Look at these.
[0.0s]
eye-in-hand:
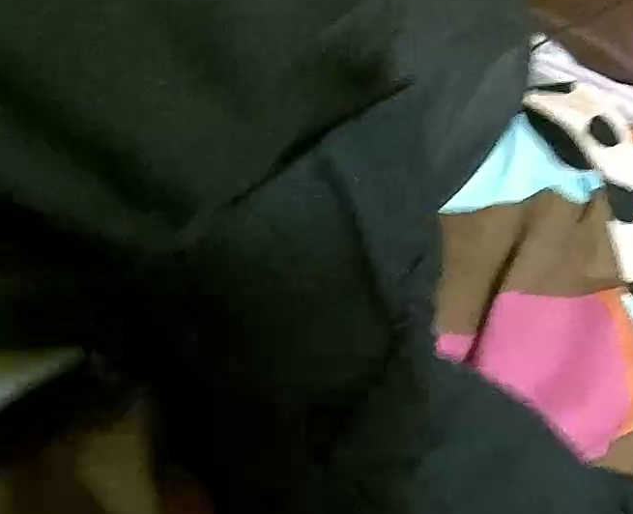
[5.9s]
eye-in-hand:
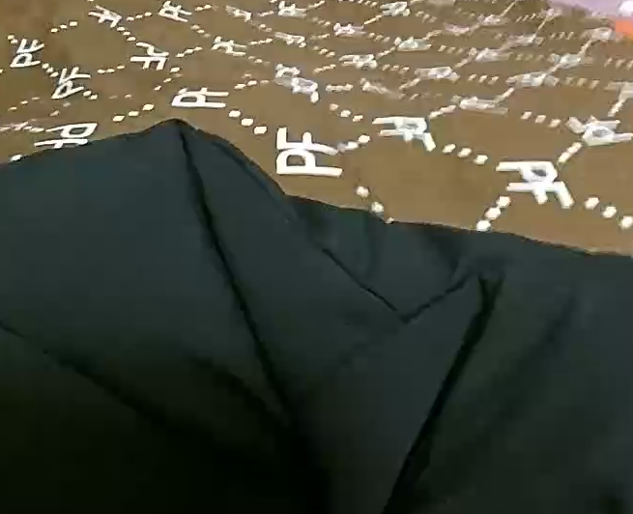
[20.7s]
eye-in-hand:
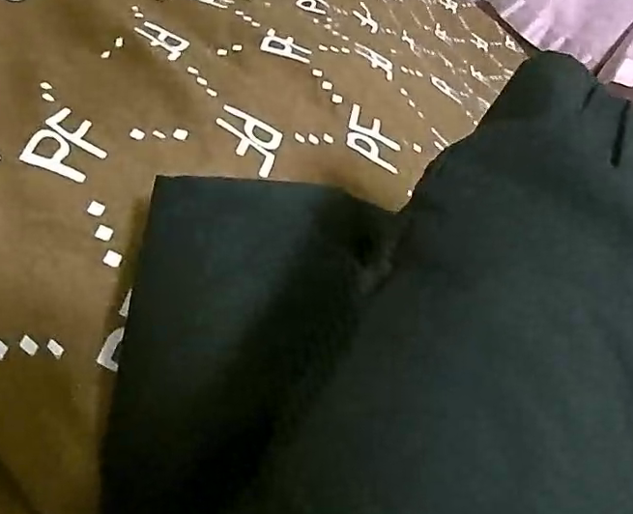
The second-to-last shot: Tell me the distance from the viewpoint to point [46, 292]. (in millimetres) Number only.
123
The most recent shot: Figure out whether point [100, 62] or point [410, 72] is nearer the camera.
point [100, 62]
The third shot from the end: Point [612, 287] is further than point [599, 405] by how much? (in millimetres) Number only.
53
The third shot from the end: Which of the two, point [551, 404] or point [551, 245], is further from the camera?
point [551, 245]
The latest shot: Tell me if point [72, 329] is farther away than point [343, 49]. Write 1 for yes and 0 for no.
0
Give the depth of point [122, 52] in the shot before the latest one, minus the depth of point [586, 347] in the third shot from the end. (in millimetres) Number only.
135
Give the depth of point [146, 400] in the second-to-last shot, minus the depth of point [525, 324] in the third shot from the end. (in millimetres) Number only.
-136
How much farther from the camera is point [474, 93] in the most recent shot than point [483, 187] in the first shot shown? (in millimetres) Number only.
311
